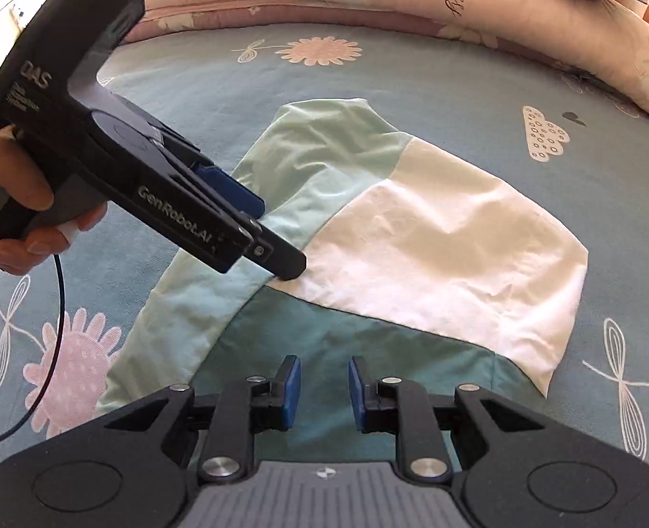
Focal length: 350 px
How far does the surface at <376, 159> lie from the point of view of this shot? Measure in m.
0.249 m
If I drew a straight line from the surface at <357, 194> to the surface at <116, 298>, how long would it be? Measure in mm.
230 mm
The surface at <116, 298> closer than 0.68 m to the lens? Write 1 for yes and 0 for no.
1
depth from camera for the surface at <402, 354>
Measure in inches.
7.0 in
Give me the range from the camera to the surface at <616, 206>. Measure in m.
0.302 m
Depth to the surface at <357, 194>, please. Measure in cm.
23.2 cm
